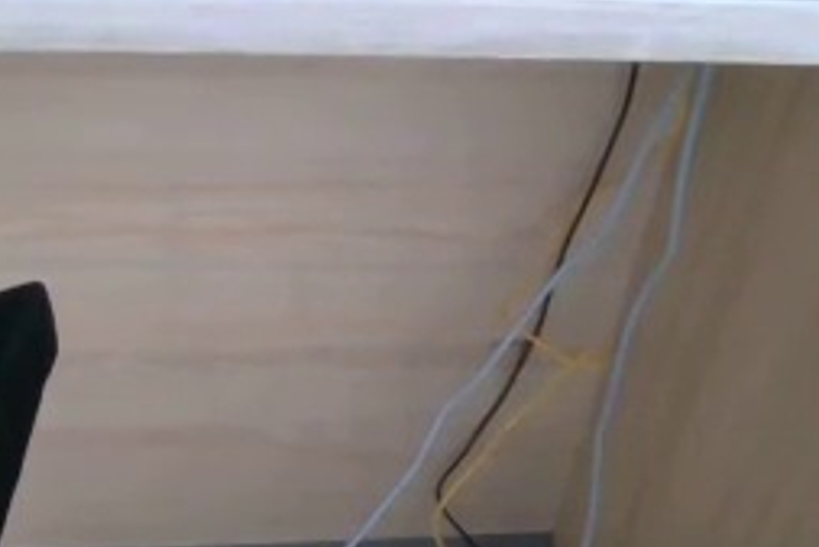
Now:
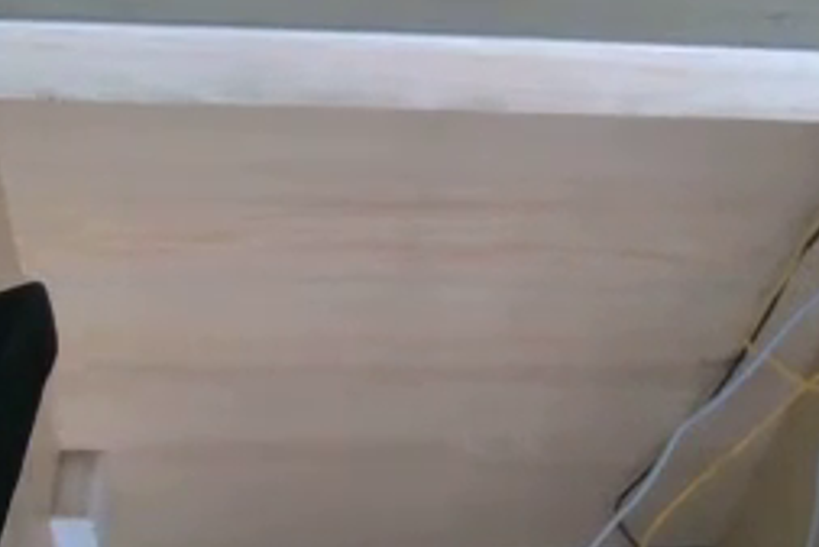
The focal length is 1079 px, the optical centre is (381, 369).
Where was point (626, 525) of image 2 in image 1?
[448, 511]
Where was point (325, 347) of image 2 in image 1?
[106, 331]
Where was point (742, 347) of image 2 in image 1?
[533, 329]
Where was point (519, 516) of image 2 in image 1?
[346, 500]
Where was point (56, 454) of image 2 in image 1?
out of view
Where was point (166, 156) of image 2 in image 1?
out of view
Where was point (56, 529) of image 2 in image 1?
out of view
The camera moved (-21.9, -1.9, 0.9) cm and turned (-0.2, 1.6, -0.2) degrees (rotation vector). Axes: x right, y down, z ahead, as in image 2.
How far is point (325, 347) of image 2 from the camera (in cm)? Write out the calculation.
In image 1: (106, 331)
Lens distortion: small
Corrected for the turn = (106, 331) rotated by (0.2, -1.6, 0.2) degrees = (74, 326)
Parallax in x = 74 - 325 = -251 px
Pixels from centre = 74 - 381 = -307 px
Depth = (focal length * move right - pixels from centre * move ahead) / parallax = (1079 * (-21.9) - (-307) * 0.9) / (-251) = (-23630.1 - (-276.3)) / (-251) = -23353.8 / (-251) = 93.0 cm
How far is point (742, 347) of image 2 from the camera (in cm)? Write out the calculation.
In image 1: (533, 329)
Lens distortion: small
Corrected for the turn = (533, 329) rotated by (0.2, -1.6, 0.2) degrees = (503, 326)
Parallax in x = 503 - 742 = -239 px
Pixels from centre = 503 - 381 = 122 px
Depth = (focal length * move right - pixels from centre * move ahead) / parallax = (1079 * (-21.9) - 122 * 0.9) / (-239) = (-23630.1 - 109.8) / (-239) = -23739.9 / (-239) = 99.3 cm
